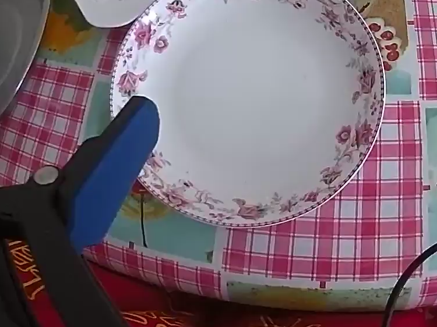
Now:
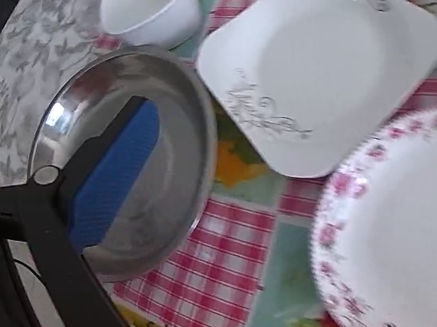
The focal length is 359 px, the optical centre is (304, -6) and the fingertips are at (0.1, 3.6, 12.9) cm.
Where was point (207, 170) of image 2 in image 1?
[39, 28]
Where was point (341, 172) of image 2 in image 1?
[142, 22]
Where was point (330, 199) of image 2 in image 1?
[130, 46]
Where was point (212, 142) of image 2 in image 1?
[46, 5]
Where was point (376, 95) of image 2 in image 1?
out of view
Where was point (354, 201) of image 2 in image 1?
[155, 54]
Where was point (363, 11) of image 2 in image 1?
out of view
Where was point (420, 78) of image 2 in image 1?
out of view
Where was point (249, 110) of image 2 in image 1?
out of view
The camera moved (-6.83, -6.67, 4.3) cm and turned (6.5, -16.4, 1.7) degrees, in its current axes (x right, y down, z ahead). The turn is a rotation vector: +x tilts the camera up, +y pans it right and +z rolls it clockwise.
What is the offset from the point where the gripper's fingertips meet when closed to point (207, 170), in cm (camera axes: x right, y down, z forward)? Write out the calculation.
In image 1: (39, 28)
Lens distortion: too large to triangulate
Depth ≈ 23.1 cm
Right of the camera ≈ -7.0 cm
Down from the camera ≈ 12.8 cm
From the fingertips = (right, down, depth) - fingertips = (-7.0, 12.8, 23.1) - (0.1, 3.6, 12.9) = (-7.1, 9.2, 10.2) cm
Would closing now pinch that exact spot? no
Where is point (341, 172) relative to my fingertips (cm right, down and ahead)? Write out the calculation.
In image 1: (142, 22)
Lens distortion: too large to triangulate
Depth ≈ 21.4 cm
Right of the camera ≈ 2.4 cm
Down from the camera ≈ 11.7 cm
From the fingertips = (right, down, depth) - fingertips = (2.4, 11.7, 21.4) - (0.1, 3.6, 12.9) = (2.3, 8.1, 8.5) cm
Would closing now pinch that exact spot? no
